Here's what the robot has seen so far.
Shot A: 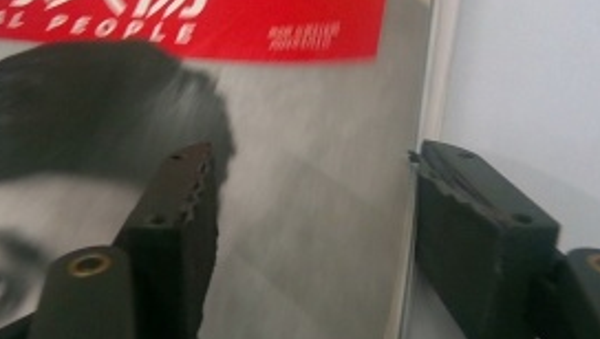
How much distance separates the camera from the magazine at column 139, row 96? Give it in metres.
about 0.14 m
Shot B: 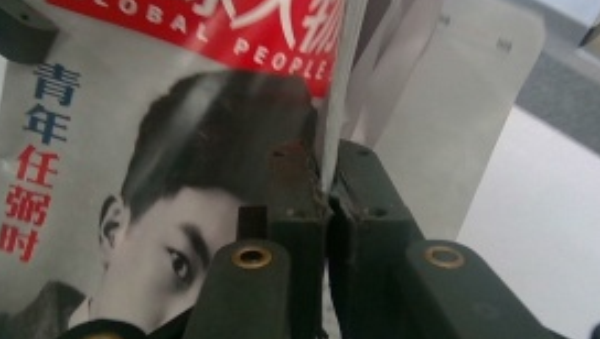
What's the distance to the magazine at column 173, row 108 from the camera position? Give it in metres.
about 0.17 m
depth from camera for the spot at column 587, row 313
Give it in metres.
about 0.31 m
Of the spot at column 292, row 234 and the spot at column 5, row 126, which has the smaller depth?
the spot at column 292, row 234
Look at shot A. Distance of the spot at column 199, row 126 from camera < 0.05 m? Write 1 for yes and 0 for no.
0
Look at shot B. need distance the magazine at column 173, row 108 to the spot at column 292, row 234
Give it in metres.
about 0.11 m
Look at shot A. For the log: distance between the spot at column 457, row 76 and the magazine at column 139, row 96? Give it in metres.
about 0.09 m
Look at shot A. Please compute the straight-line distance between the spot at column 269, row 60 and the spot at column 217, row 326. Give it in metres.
about 0.07 m
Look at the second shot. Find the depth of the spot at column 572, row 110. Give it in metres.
about 1.44 m
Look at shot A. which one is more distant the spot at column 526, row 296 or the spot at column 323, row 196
the spot at column 323, row 196
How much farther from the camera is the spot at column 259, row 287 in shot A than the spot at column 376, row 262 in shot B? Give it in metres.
0.03 m
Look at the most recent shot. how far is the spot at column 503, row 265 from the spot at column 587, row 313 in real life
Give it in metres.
about 0.05 m
